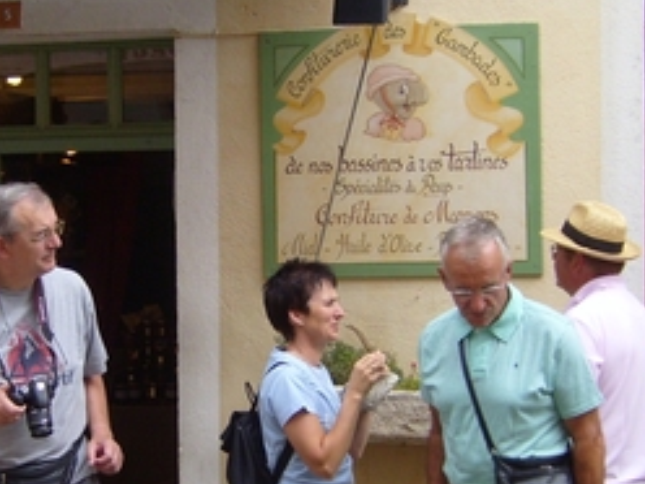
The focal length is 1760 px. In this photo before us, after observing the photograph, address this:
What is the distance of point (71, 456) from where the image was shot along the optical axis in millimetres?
5071

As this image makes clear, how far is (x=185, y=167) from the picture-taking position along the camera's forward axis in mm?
6330

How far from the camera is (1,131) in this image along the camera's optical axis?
22.5 ft

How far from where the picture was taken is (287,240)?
6274 mm

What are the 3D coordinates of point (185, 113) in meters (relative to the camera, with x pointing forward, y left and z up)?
(6.35, 0.49, 0.46)

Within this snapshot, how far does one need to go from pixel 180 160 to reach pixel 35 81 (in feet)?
2.79

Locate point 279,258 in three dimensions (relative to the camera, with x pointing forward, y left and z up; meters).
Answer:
(6.26, 0.15, -0.06)

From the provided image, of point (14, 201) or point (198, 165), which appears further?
point (198, 165)

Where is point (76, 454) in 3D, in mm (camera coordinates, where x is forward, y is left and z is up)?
(5103, 717, -618)

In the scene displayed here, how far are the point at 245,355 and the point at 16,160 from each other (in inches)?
72.2

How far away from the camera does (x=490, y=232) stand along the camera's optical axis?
4.71 meters

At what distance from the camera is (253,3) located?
6.35 metres

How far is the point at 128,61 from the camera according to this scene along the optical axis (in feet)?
22.3

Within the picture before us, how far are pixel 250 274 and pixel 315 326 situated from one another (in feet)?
4.53

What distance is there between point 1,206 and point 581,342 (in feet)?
5.43

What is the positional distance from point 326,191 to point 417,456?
0.99 m

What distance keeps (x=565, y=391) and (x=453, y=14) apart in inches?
76.5

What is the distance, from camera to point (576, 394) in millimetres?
4699

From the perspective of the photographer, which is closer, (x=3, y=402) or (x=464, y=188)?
(x=3, y=402)

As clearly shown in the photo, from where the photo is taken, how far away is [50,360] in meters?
5.06

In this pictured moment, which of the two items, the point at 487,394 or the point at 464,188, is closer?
the point at 487,394
